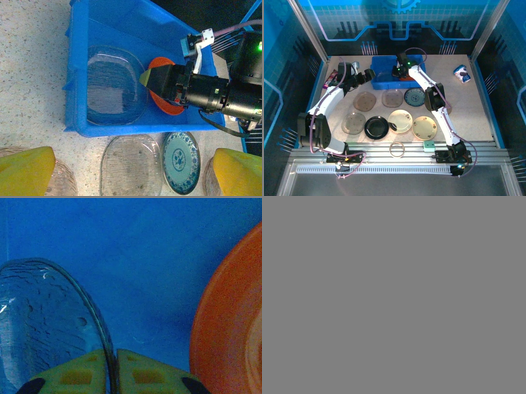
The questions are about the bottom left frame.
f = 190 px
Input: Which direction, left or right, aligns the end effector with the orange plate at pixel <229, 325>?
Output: Right.
